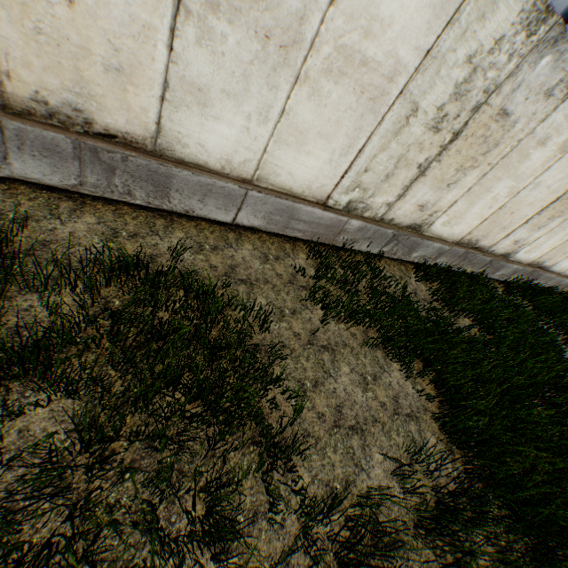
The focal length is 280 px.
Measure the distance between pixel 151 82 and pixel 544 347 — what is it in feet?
30.9

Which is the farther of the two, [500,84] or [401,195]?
[401,195]

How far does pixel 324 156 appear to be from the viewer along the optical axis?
3729mm

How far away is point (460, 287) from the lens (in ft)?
20.6

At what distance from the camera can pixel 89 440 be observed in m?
1.96

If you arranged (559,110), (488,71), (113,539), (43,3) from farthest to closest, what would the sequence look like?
1. (559,110)
2. (488,71)
3. (43,3)
4. (113,539)

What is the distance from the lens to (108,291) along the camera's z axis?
2.89 m

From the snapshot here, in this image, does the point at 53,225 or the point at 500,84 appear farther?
the point at 500,84

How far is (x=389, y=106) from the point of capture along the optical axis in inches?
134

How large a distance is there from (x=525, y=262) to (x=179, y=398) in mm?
9607

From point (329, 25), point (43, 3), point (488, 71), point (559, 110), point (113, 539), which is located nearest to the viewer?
point (113, 539)

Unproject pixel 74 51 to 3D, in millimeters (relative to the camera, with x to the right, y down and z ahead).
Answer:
(-1742, -1934, 2367)

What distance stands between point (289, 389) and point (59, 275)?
97.7 inches

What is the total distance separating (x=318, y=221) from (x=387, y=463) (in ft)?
11.1

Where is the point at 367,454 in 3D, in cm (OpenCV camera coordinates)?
(92, 187, 311)

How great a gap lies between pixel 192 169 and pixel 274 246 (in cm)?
173

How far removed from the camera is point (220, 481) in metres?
2.11

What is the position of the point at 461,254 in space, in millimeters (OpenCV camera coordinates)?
(4125, -693, 6617)

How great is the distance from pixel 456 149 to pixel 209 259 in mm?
3908

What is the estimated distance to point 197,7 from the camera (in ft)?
7.66

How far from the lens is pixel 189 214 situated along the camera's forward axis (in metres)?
3.89

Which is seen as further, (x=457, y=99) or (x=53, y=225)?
(x=457, y=99)

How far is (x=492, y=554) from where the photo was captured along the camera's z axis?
289 centimetres
